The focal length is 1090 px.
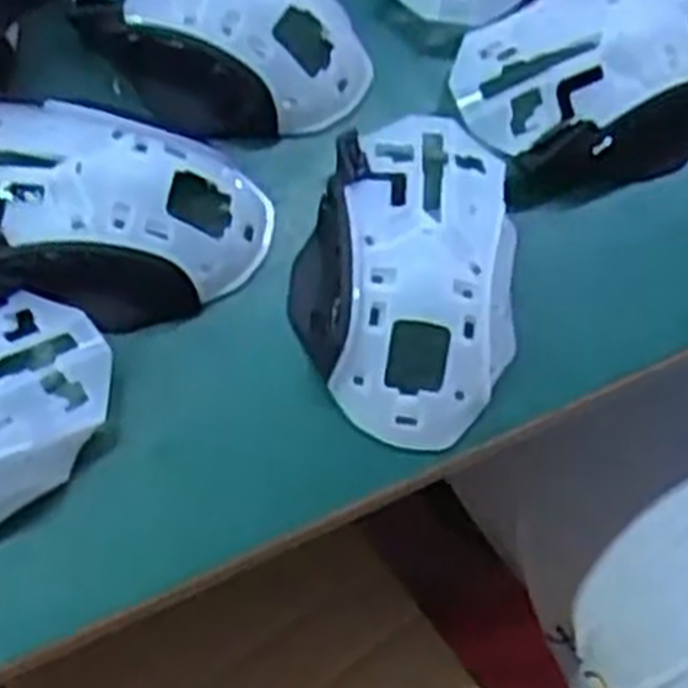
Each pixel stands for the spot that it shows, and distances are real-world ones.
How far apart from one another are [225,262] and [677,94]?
17.2cm

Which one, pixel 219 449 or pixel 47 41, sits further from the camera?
pixel 47 41

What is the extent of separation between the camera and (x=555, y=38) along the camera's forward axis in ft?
1.319

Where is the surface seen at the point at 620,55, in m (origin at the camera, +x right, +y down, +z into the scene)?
(0.098, -0.102, 0.398)

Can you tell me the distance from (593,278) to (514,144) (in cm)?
5.6

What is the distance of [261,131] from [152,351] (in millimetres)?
97

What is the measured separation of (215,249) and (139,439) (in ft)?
0.228

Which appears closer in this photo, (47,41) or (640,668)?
(47,41)

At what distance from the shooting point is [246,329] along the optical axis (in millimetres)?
383

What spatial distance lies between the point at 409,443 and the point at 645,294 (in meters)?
0.106

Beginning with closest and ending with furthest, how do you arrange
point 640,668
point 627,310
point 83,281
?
1. point 83,281
2. point 627,310
3. point 640,668

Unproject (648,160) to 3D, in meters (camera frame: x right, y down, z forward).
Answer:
(0.111, -0.067, 0.408)

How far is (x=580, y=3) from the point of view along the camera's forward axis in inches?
16.12

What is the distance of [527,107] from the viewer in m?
0.401

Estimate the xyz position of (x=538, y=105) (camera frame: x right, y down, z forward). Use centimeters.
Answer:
(6.9, -8.5, 40.0)

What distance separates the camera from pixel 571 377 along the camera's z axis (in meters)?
0.386

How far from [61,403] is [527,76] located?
7.93 inches

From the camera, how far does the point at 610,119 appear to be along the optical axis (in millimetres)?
396

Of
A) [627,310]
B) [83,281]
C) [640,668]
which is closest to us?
[83,281]

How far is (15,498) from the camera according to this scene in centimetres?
34.4

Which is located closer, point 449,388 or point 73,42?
point 449,388

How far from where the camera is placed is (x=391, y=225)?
0.366m

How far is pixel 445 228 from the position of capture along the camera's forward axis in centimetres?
36.7
